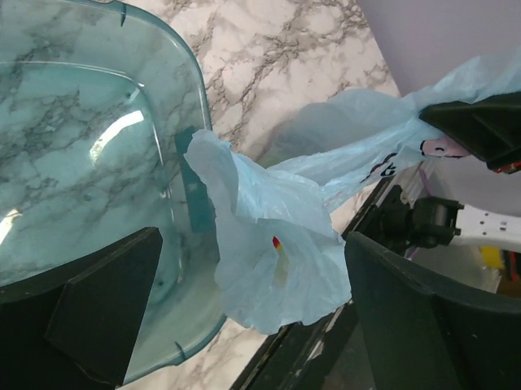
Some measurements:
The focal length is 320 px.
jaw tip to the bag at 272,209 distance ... 3.5 cm
